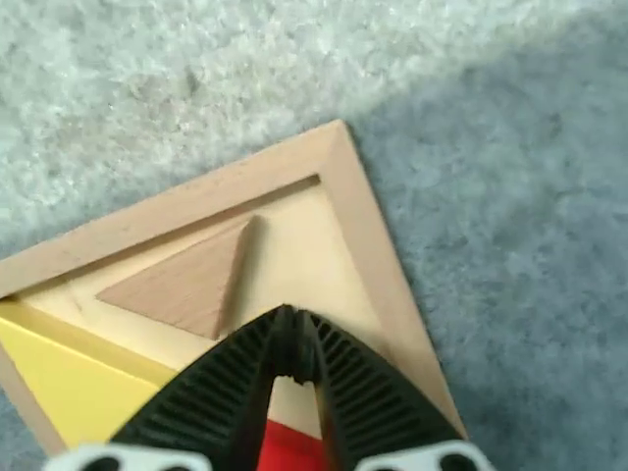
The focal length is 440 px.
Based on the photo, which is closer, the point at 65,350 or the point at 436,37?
the point at 436,37

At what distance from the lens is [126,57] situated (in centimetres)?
11.0

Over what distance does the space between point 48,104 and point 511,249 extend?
12.5cm

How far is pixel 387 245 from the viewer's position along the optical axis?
0.347 ft

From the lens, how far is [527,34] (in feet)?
0.322

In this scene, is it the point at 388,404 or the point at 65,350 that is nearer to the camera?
the point at 388,404

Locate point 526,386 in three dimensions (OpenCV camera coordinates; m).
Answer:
(0.054, 0.041, 0.120)

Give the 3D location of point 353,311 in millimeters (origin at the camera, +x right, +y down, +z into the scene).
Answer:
(8, 20, 118)

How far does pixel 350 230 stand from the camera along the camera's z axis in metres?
0.106

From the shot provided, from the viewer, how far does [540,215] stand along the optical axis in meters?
0.108

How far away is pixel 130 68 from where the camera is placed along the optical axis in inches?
4.36

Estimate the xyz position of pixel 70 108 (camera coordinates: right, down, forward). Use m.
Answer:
(-0.066, -0.033, 0.115)

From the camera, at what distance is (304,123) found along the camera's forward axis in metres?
0.109

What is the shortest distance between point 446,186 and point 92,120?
9.2 cm

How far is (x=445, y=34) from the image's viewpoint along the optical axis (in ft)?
0.329

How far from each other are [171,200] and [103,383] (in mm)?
58

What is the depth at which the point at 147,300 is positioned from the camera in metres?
0.116

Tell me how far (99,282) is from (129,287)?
14mm

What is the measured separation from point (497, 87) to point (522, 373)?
74 mm
